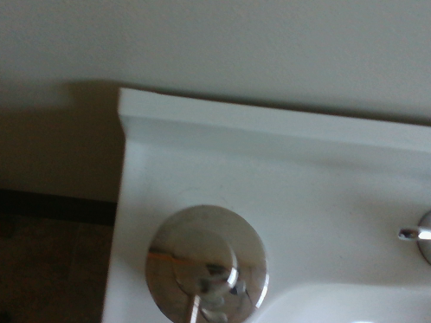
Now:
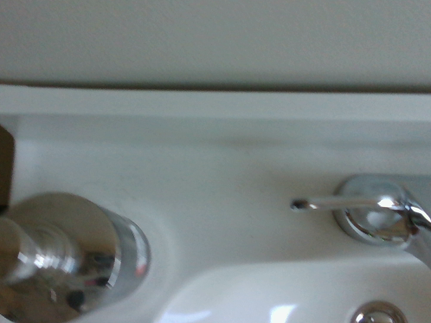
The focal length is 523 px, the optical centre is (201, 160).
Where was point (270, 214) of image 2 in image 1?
[357, 236]
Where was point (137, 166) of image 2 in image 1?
[234, 177]
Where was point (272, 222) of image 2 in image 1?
[358, 244]
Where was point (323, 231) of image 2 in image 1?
[406, 258]
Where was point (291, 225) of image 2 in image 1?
[376, 249]
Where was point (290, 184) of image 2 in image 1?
[378, 209]
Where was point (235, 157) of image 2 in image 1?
[329, 178]
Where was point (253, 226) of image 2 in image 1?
[339, 245]
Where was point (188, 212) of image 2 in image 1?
[279, 225]
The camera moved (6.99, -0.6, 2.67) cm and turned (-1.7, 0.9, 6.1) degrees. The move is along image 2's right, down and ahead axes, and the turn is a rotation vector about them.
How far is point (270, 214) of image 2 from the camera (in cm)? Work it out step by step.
In image 1: (357, 236)
Lens distortion: small
Without the rotation = (357, 236) rotated by (1.7, -0.9, -6.1) degrees = (354, 204)
Parallax in x = 354 - 270 = 84 px
Pixels from centre = 354 - 201 = 153 px
Depth = (focal length * move right - pixels from centre * move ahead) / parallax = (523 * 6.99 - 153 * 2.67) / 84 = (3655.77 - 408.51) / 84 = 3247.26 / 84 = 38.7 cm
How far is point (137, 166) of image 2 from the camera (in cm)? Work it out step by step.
In image 1: (234, 177)
Lens distortion: small
Without the rotation = (234, 177) rotated by (1.7, -0.9, -6.1) degrees = (227, 158)
Parallax in x = 227 - 137 = 90 px
Pixels from centre = 227 - 201 = 26 px
Depth = (focal length * move right - pixels from centre * move ahead) / parallax = (523 * 6.99 - 26 * 2.67) / 90 = (3655.77 - 69.42) / 90 = 3586.35 / 90 = 39.8 cm
